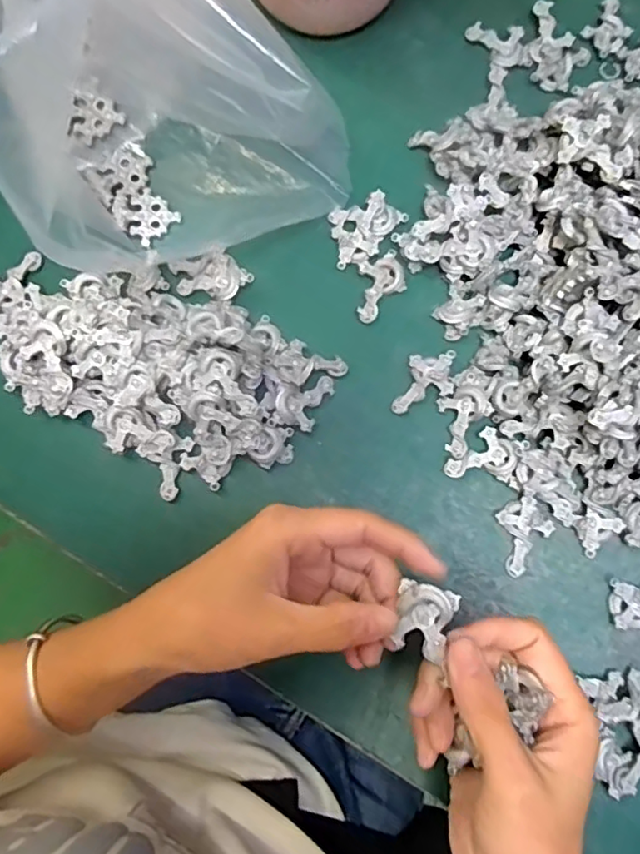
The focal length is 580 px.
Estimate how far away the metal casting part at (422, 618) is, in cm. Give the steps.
Opposite edges: (414, 580), (393, 652)
Real span ≈ 3.2 cm
Span in the image = √((414 − 393)² + (652 − 580)²) = 75 px
Distance = focal length × real span / span in the image = 580 × 3.2 / 75 = 24.7 cm
